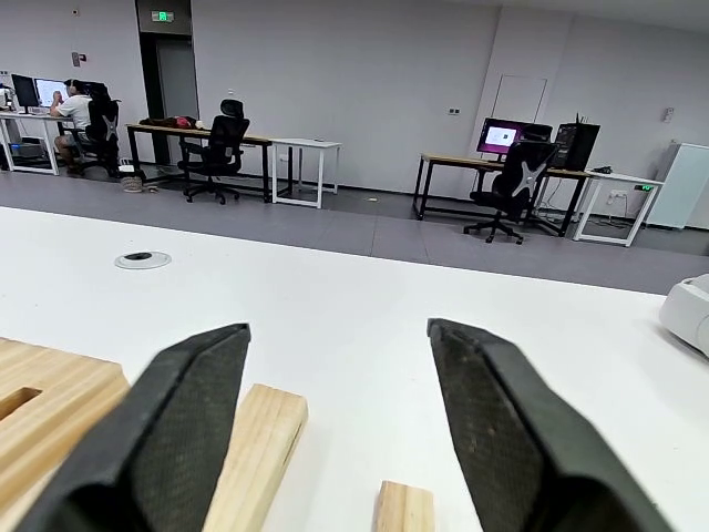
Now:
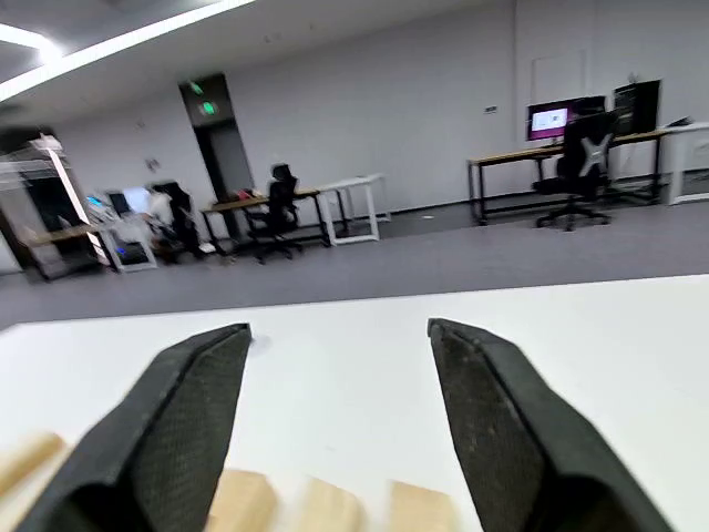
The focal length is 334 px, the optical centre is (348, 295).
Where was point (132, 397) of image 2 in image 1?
on the gripper
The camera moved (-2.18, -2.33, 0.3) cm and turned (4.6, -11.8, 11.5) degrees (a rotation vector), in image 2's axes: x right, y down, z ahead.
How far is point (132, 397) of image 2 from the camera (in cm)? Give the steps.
In image 1: it moves with the camera, so can't triangulate
Depth ~ 6.0 cm
